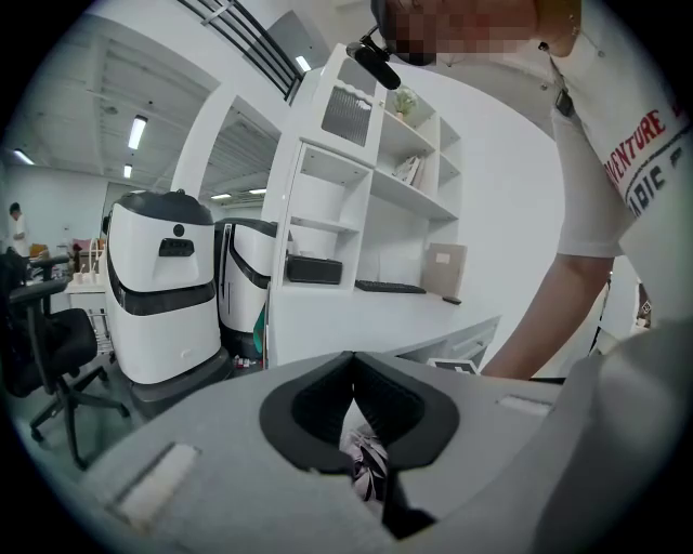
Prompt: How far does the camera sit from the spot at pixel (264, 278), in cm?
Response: 107.0 cm

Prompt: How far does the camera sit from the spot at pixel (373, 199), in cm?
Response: 103.7 cm

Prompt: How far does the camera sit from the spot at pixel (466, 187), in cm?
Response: 82.0 cm

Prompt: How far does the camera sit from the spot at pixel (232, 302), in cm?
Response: 103.1 cm

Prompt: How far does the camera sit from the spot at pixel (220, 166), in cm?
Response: 258.8 cm

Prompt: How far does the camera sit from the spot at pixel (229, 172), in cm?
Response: 293.8 cm

